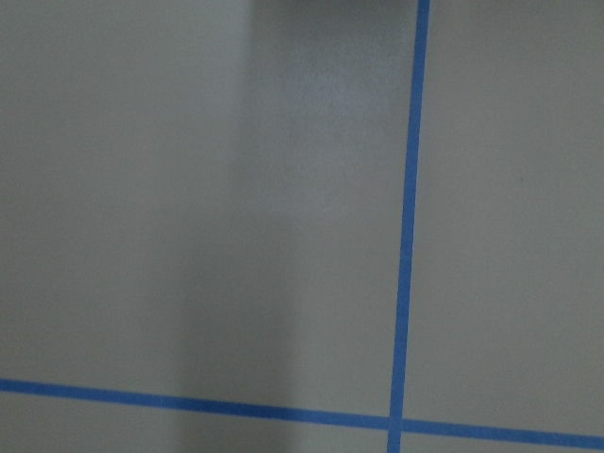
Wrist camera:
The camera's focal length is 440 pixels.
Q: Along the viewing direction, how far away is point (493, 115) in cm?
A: It's about 37.1 centimeters away.
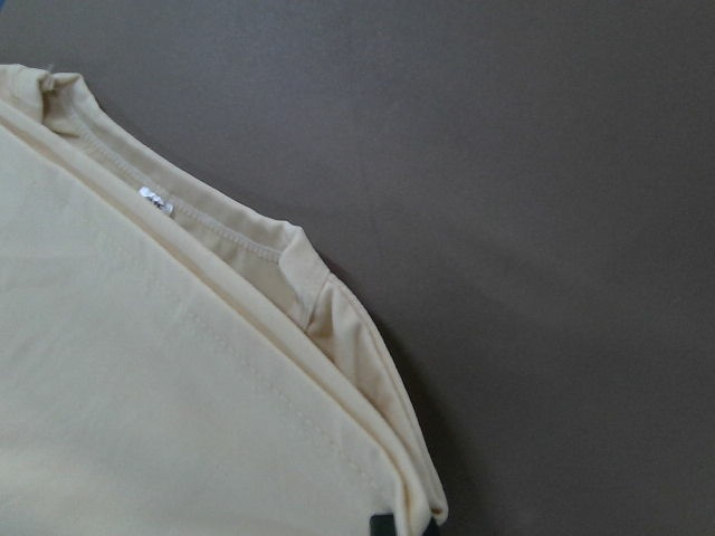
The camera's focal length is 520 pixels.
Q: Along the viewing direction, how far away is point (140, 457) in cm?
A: It's about 21.1 centimeters away.
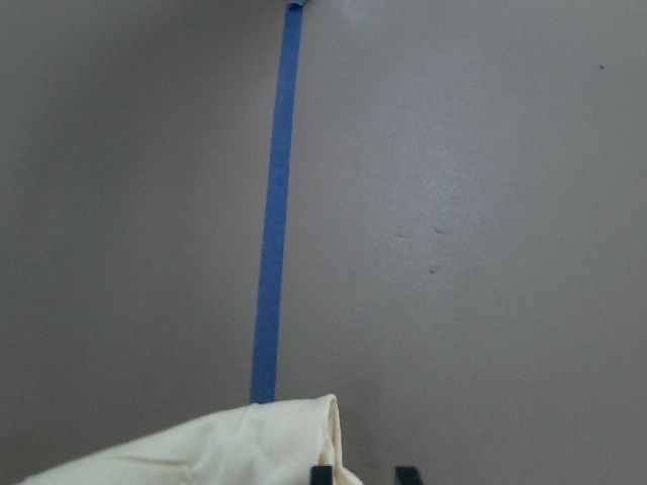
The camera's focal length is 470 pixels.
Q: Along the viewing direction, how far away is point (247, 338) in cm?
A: It's about 19.7 centimeters away.
